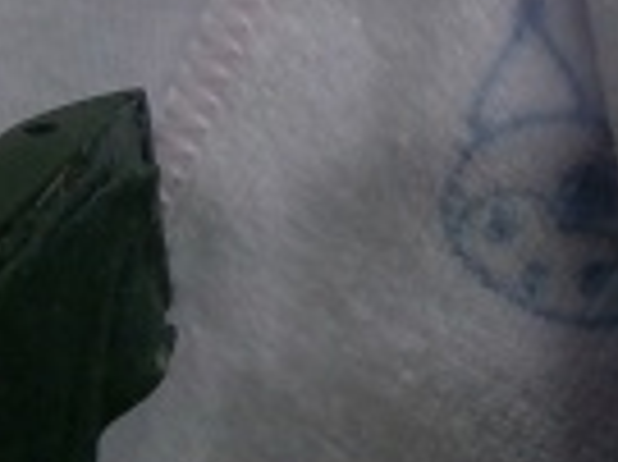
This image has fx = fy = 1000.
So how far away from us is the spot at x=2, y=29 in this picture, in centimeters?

10.3 cm

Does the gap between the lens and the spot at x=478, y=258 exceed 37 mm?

Yep

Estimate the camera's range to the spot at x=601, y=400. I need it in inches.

3.2 in

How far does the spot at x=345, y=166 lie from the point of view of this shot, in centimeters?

8.6 cm

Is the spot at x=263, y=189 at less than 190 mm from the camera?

Yep

